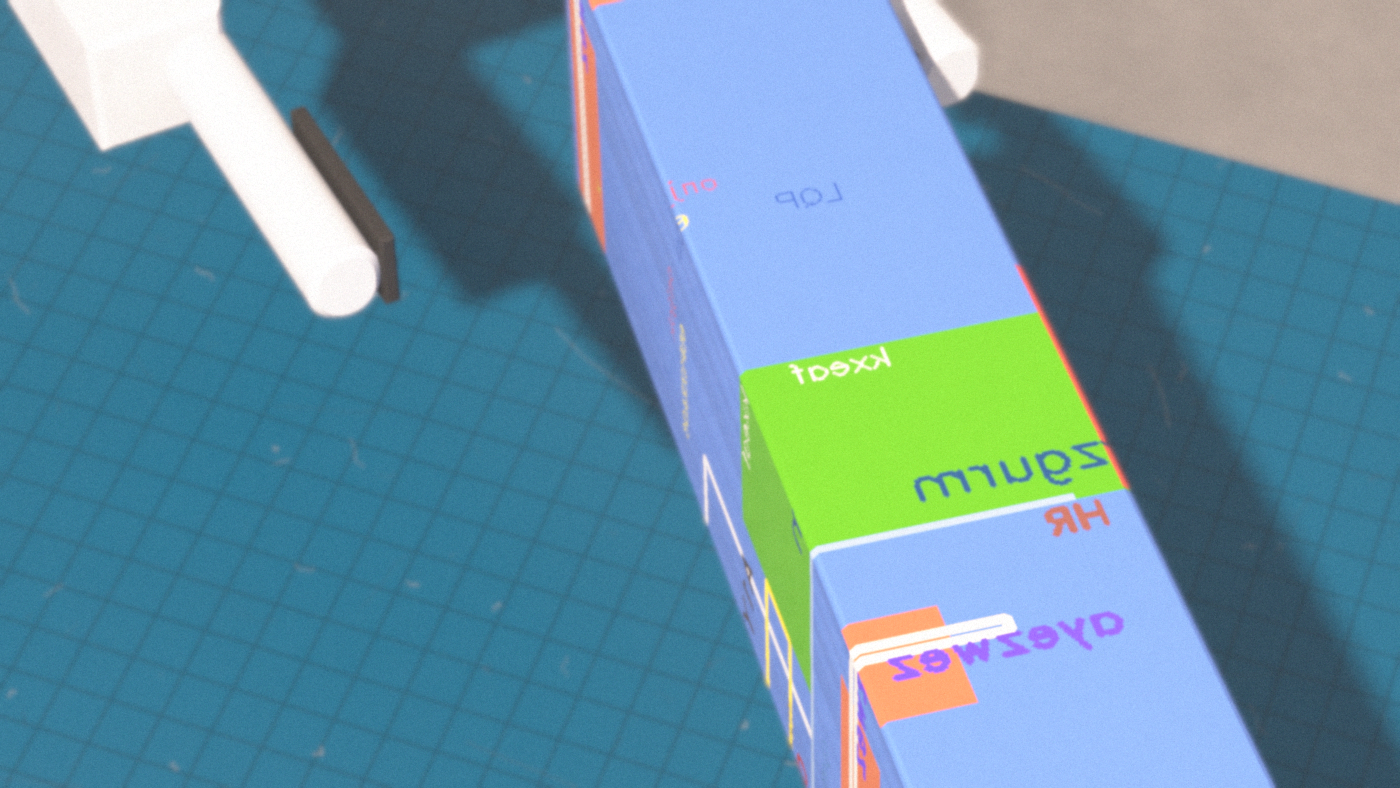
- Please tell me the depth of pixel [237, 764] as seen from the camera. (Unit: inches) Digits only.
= 29.5
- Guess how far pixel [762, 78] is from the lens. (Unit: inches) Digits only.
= 21.3
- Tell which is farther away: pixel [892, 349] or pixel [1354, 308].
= pixel [1354, 308]
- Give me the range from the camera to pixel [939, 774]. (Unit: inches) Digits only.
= 17.7
